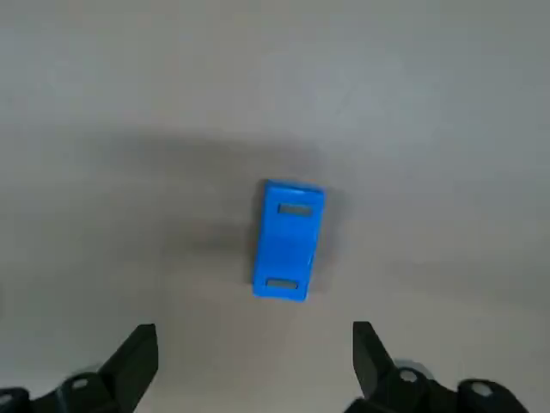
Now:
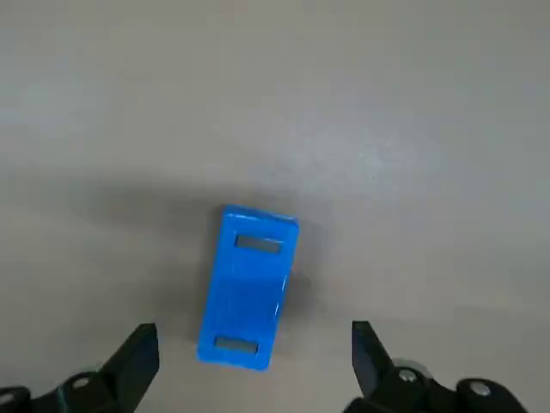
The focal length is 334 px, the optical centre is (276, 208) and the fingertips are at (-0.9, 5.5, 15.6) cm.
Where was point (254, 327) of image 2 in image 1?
[294, 271]
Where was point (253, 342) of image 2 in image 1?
[294, 282]
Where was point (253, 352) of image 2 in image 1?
[294, 288]
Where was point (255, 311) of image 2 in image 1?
[294, 259]
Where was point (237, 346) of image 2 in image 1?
[282, 284]
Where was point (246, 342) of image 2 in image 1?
[289, 281]
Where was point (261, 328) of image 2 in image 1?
[299, 271]
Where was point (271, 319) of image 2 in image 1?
[306, 265]
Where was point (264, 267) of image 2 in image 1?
[299, 228]
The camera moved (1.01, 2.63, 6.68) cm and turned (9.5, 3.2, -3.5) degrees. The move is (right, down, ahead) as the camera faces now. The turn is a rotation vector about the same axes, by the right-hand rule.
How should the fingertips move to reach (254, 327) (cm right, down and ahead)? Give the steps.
Same point in image 1: (294, 271)
Lens distortion: small
Corrected for the turn = (294, 271) rotated by (-9.5, -3.2, 3.5) degrees = (270, 331)
Parallax in x = 270 − 254 = 16 px
Pixels from centre = 270 − 276 = -6 px
Depth = (focal length × move right − pixels from centre × move ahead) / parallax = (334 × 1.01 − (-6) × 6.68) / 16 = (337.34 − (-40.08)) / 16 = 377.42 / 16 = 23.6 cm
Right of the camera = (x − centre x) × depth / focal length = (254 − 276) × 23.6 / 334 = -1.6 cm
Down from the camera = (y − centre y) × depth / focal length = (327 − 208) × 23.6 / 334 = 8.4 cm
Offset = (right, down, depth) − fingertips = (-1.6, 8.4, 23.6) − (-0.9, 5.5, 15.6) = (-0.7, 2.9, 8.0) cm
If I closed now, would that point be between the fingertips? no
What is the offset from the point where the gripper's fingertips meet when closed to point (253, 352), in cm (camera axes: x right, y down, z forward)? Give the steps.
Same point in image 1: (294, 288)
Lens distortion: small
Corrected for the turn = (294, 288) rotated by (-9.5, -3.2, 3.5) degrees = (269, 350)
Parallax in x = 269 − 253 = 16 px
Pixels from centre = 269 − 276 = -7 px
Depth = (focal length × move right − pixels from centre × move ahead) / parallax = (334 × 1.01 − (-7) × 6.68) / 16 = (337.34 − (-46.76)) / 16 = 384.1 / 16 = 24.0 cm
Right of the camera = (x − centre x) × depth / focal length = (253 − 276) × 24.0 / 334 = -1.7 cm
Down from the camera = (y − centre y) × depth / focal length = (352 − 208) × 24.0 / 334 = 10.3 cm
Offset = (right, down, depth) − fingertips = (-1.7, 10.3, 24.0) − (-0.9, 5.5, 15.6) = (-0.8, 4.8, 8.4) cm
If I closed now, would that point be between the fingertips? no
